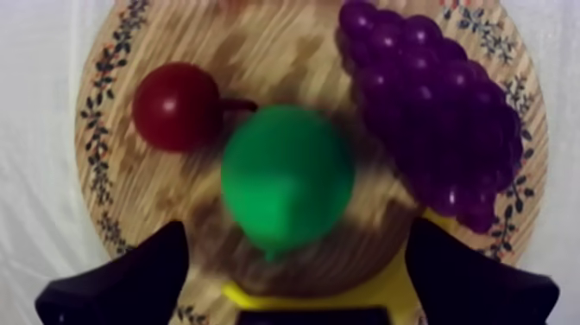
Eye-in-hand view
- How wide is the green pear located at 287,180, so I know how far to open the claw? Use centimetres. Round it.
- 6 centimetres or so.
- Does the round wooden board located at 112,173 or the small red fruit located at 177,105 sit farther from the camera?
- The round wooden board is the more distant one.
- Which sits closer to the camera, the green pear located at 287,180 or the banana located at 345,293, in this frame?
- The green pear, by the look of it.
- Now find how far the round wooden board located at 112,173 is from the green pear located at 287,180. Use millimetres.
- It's about 156 millimetres.
